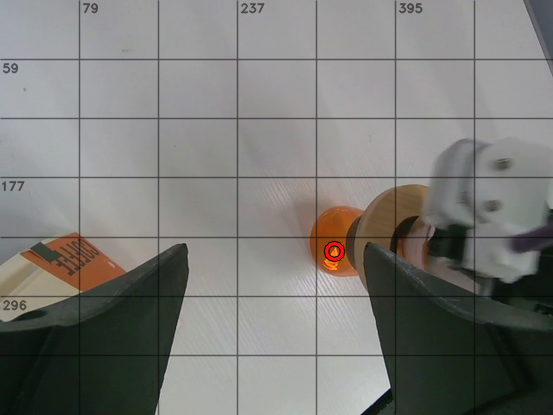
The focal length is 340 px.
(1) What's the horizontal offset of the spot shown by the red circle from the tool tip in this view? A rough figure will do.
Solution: 0.07 m right
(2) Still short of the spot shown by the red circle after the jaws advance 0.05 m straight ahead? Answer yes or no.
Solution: yes
